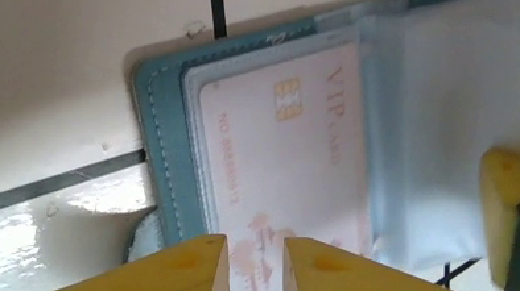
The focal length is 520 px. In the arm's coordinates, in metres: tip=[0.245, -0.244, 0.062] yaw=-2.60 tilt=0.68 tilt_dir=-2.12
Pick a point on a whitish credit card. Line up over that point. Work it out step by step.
Whitish credit card: at (284, 149)
Going straight down, the gripper lands at: (137, 175)
Gap right in the picture ≈ 0.044 m
Gap up in the picture ≈ 0.001 m
Picture right, in the arm's axes = (cos(yaw), sin(yaw)) = (cos(-2.60), sin(-2.60)) = (-0.857, -0.516)
Picture up, in the arm's axes = (-sin(yaw), cos(yaw)) = (0.516, -0.857)
Move = gap right × picture right + gap up × picture up = 0.044 × (-0.857, -0.516) + 0.001 × (0.516, -0.857) = (-0.037, -0.024) m
Goal = tip + move = (0.245, -0.244) + (-0.037, -0.024) = (0.208, -0.268) m
Length of the move = √((-0.037)² + (-0.024)²) = 0.044 m
Lined up to begin with (within 0.02 m)? 0.044 ≥ 0.02, so no
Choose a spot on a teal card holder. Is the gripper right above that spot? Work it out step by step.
Teal card holder: at (165, 134)
Going straight down, the gripper lands at: (137, 175)
Gap right in the picture ≈ 0.007 m
Gap up in the picture ≈ 0.011 m
Picture right, in the arm's axes = (cos(yaw), sin(yaw)) = (cos(-2.60), sin(-2.60)) = (-0.857, -0.516)
Picture up, in the arm's axes = (-sin(yaw), cos(yaw)) = (0.516, -0.857)
Move = gap right × picture right + gap up × picture up = 0.007 × (-0.857, -0.516) + 0.011 × (0.516, -0.857) = (0.000, -0.013) m
Goal = tip + move = (0.245, -0.244) + (0.000, -0.013) = (0.245, -0.257) m
Length of the move = √(0.000² + (-0.013)²) = 0.013 m
Lined up (within 0.02 m)? 0.013 < 0.02, so yes
